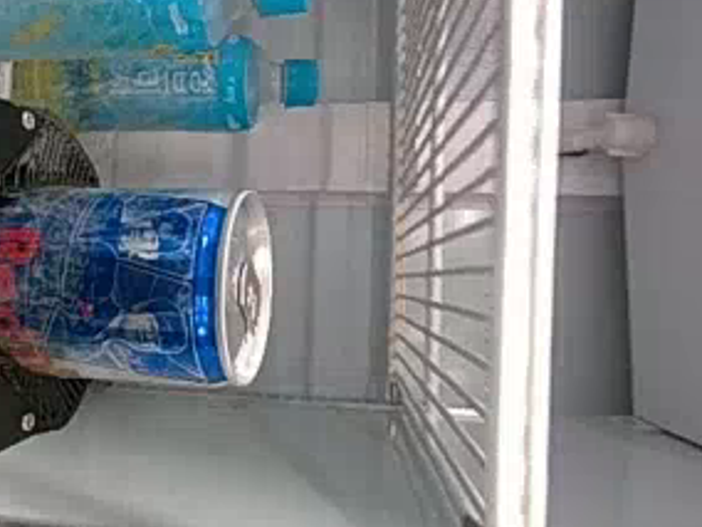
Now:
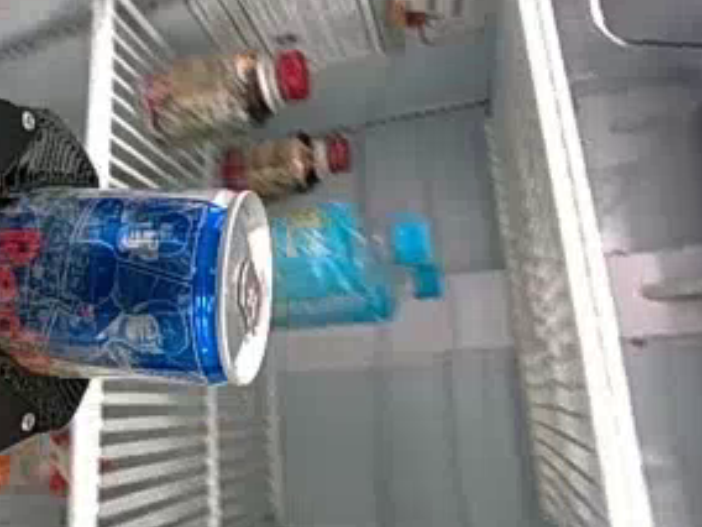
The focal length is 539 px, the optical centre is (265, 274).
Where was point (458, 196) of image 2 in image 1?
[353, 9]
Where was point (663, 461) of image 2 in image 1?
hidden
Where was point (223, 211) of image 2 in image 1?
moved
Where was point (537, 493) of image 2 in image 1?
[386, 353]
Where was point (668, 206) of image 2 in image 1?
[576, 51]
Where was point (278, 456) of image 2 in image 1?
hidden
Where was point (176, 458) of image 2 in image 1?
out of view
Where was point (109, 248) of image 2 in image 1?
moved
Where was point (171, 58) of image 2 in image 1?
out of view
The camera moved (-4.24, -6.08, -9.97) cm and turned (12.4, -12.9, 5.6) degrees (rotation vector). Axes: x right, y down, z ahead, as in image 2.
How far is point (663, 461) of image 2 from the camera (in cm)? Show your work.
Match in image 1: hidden, so can't triangulate
Estimated depth ≈ 49.9 cm
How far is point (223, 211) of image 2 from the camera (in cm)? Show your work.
Match in image 1: it moved, so can't triangulate
Estimated depth ≈ 13.2 cm
